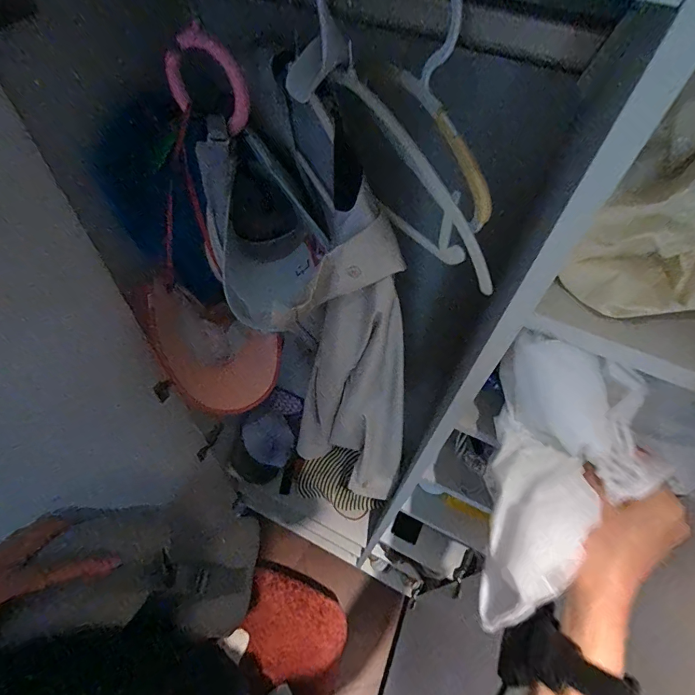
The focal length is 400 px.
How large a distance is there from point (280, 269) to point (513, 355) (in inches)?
15.02

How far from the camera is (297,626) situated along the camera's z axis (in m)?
1.204

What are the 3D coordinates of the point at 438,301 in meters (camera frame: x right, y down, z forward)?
(0.120, -0.062, 0.530)

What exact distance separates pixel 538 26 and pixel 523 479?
35.6 cm

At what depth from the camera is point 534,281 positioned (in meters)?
0.282

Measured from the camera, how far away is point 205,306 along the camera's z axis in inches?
27.70

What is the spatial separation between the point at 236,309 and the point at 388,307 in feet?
0.849

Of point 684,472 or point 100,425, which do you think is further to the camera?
point 100,425

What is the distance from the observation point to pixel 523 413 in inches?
14.85

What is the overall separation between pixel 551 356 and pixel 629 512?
0.133 m

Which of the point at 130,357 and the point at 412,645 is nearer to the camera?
the point at 130,357

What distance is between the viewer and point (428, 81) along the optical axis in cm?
35.8

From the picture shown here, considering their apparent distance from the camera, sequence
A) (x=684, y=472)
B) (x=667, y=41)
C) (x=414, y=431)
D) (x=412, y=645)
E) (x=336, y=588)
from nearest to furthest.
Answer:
(x=667, y=41), (x=684, y=472), (x=414, y=431), (x=412, y=645), (x=336, y=588)

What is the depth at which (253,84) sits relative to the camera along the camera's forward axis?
44.1 cm

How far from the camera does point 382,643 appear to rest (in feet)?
5.202

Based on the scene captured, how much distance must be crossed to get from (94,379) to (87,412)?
0.077 m

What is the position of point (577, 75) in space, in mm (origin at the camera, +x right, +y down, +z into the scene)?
(178, -210, 308)

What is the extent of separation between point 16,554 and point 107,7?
0.448 meters

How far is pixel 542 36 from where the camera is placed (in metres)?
0.304

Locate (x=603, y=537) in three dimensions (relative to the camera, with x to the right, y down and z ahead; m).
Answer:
(0.192, 0.142, 0.298)

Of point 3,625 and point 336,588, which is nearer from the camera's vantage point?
point 3,625

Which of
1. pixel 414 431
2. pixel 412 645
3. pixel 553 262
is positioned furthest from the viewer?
pixel 412 645

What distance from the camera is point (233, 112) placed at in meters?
0.465
